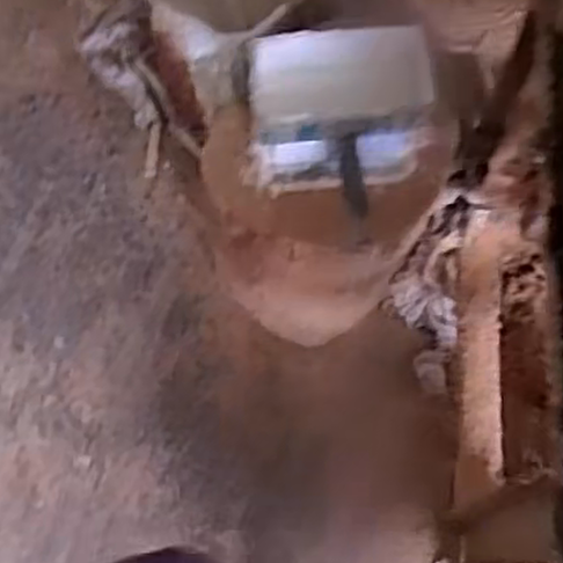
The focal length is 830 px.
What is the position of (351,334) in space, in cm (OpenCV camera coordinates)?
(11.9, 8.7, 140.6)

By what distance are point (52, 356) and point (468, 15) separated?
1037 millimetres

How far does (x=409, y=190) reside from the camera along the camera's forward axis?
40.08 inches

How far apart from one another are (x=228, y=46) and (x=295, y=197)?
0.292m

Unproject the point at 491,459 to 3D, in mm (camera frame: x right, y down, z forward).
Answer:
(281, 236, 1118)

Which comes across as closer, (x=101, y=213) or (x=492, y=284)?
(x=492, y=284)

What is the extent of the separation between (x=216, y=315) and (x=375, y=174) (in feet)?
1.734

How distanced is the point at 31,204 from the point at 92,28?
1.352 ft

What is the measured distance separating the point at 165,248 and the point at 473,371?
605mm

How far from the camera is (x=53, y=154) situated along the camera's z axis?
157.4 cm

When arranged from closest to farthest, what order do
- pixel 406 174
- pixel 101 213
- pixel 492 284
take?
pixel 406 174, pixel 492 284, pixel 101 213

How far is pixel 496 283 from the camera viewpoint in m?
1.217

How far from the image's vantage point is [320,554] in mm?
1306

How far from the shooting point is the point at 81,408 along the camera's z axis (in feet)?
4.557

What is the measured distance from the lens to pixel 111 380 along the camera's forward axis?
4.611 feet

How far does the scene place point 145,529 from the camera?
1.328 meters

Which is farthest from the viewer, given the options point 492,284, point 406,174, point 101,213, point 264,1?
point 101,213

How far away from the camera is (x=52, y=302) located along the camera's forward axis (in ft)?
4.724

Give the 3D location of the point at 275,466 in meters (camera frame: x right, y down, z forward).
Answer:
(-0.009, 0.299, 1.372)

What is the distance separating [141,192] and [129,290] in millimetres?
192

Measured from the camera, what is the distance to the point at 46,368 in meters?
1.407

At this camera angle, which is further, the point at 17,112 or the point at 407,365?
the point at 17,112
